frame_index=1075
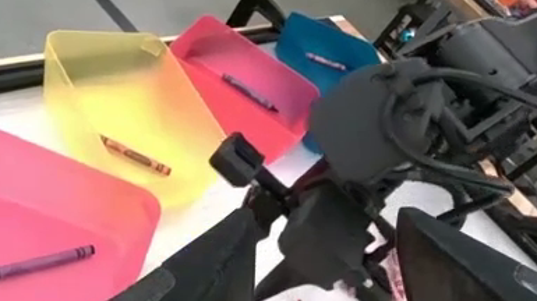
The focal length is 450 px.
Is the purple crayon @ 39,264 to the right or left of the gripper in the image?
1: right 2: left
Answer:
2
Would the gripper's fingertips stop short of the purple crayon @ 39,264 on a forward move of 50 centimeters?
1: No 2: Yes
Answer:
1
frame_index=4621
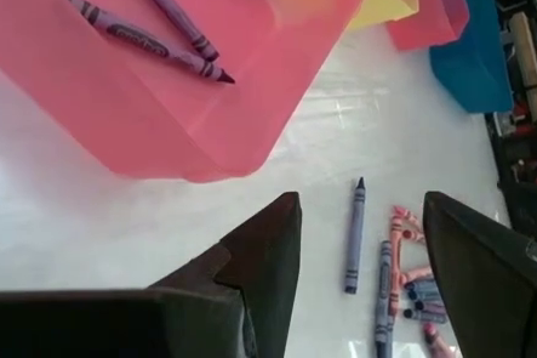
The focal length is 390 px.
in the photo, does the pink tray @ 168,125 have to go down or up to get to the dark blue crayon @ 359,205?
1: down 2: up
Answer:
1
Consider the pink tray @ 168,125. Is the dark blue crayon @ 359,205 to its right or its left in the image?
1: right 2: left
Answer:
1
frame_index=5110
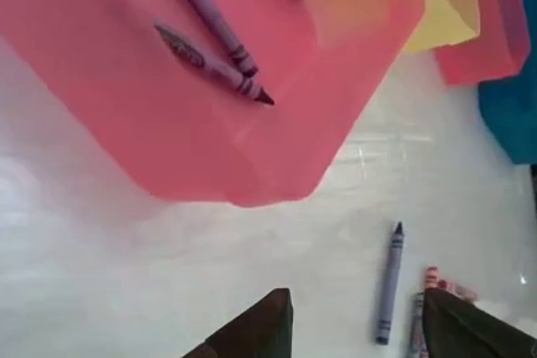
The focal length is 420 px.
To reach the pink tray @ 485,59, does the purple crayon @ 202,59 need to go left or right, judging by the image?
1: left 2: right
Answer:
2
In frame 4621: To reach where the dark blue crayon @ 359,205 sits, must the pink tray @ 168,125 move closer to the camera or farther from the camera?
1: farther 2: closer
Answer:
1
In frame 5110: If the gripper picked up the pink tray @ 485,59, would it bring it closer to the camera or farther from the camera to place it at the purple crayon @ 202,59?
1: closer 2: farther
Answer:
1
